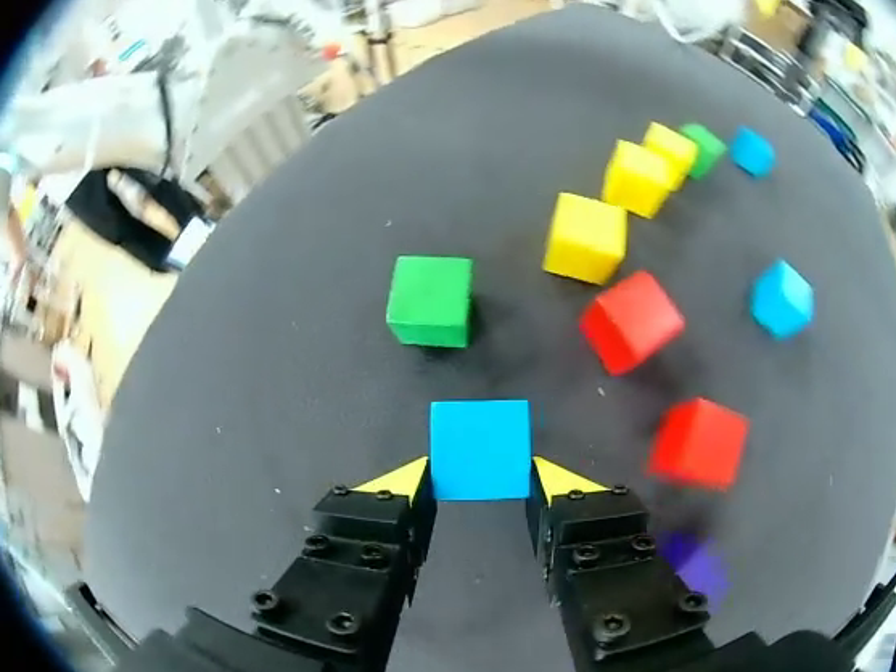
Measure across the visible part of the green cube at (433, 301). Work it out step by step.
True size ≈ 3.2 cm
Edge pixels: (389, 299), (470, 303)
Size in the image = √((470 − 389)² + (303 − 299)²) = 81 px
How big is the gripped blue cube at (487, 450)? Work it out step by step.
True size ≈ 2.9 cm
Edge pixels: (430, 450), (530, 450)
Size in the image = 530 − 430 = 100 px
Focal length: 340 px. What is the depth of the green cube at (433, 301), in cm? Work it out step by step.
Depth = focal length × true size ÷ size in the image = 340 × 3.2 ÷ 81 = 13.4 cm
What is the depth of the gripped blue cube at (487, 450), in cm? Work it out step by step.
Depth = focal length × true size ÷ size in the image = 340 × 2.9 ÷ 100 = 9.9 cm
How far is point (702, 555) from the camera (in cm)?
9.5
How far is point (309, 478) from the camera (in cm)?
13.0
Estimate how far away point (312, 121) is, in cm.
81.4
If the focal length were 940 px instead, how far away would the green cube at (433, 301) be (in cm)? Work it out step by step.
Depth = focal length × true size ÷ size in the image = 940 × 3.2 ÷ 81 = 37.1 cm
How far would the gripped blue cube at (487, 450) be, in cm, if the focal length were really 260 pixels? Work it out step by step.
Depth = focal length × true size ÷ size in the image = 260 × 2.9 ÷ 100 = 7.5 cm
